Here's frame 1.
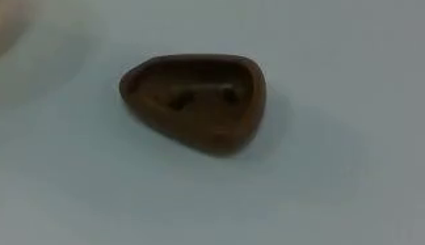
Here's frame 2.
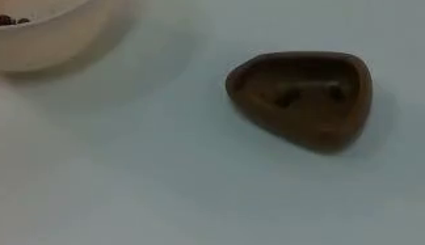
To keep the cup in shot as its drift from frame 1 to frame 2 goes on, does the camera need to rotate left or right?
right
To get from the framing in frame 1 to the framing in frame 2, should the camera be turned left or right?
left
